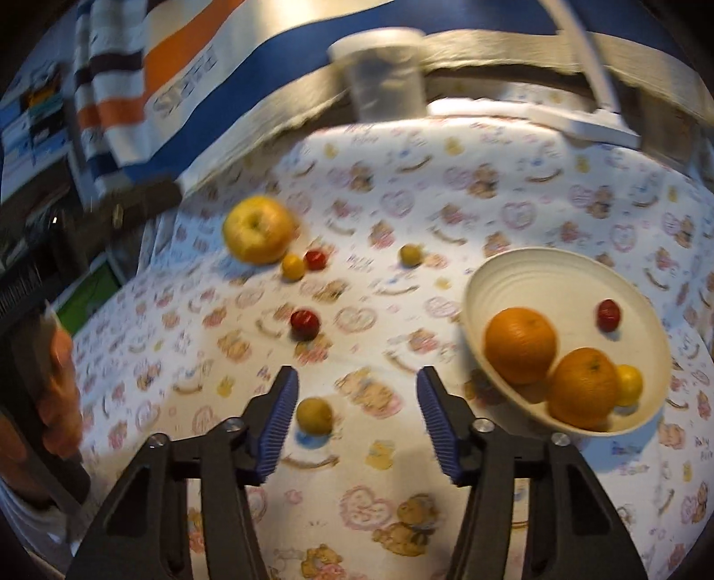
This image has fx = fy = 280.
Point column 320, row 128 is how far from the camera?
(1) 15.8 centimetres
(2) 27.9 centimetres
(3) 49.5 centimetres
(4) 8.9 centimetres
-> (2)
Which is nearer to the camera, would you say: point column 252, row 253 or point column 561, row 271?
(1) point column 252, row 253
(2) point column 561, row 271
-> (2)
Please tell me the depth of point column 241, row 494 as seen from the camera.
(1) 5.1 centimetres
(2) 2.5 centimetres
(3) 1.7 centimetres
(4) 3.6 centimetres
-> (1)
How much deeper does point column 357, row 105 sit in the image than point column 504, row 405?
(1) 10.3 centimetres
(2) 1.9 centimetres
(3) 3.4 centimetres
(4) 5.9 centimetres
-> (1)
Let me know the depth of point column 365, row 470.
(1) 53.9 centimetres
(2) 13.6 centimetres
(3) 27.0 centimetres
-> (2)
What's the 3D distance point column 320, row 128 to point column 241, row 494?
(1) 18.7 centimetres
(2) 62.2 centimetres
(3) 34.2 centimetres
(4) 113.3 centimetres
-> (3)
